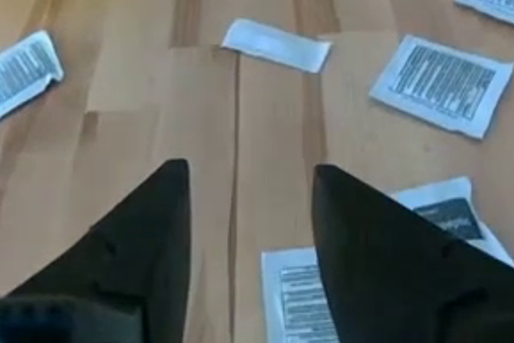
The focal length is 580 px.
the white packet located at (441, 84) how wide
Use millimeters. 54 millimetres.
